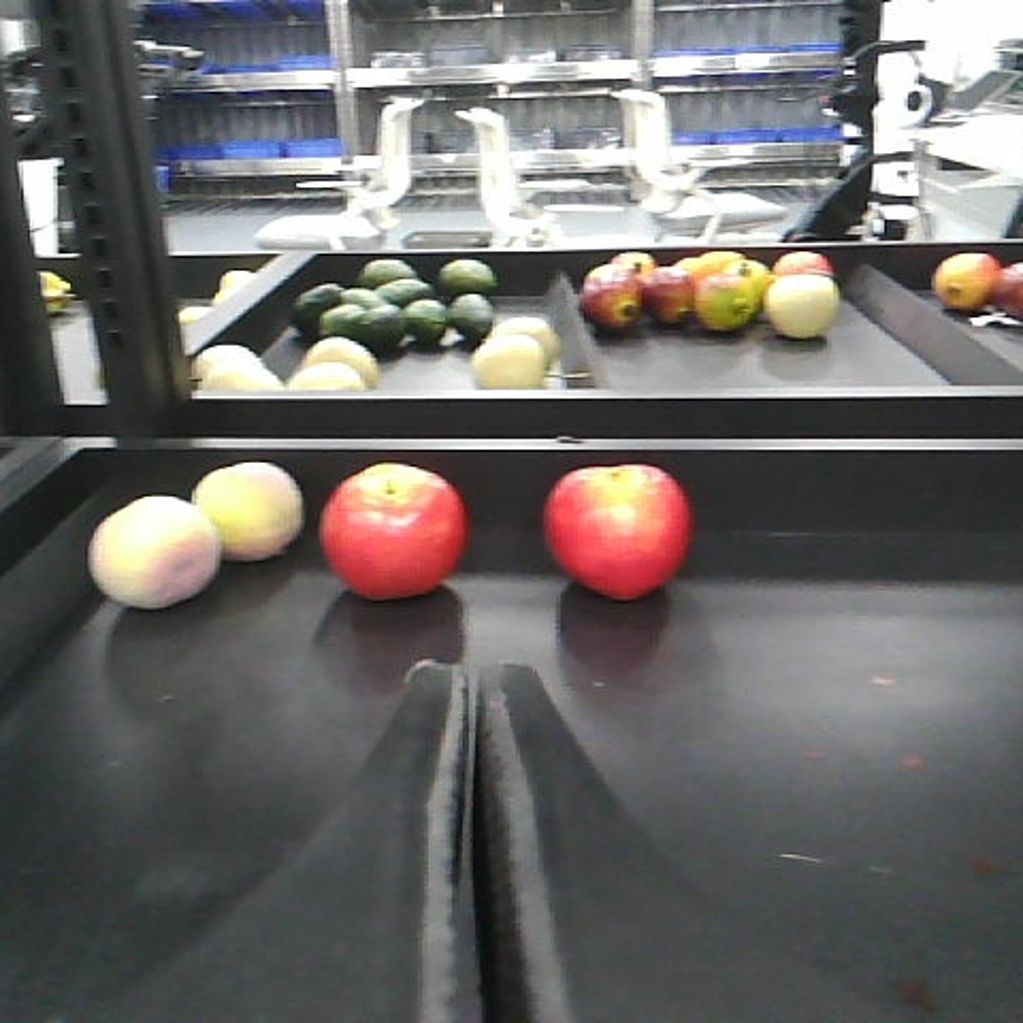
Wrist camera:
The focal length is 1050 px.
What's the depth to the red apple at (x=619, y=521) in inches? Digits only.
27.4
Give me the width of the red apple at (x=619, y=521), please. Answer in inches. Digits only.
3.8
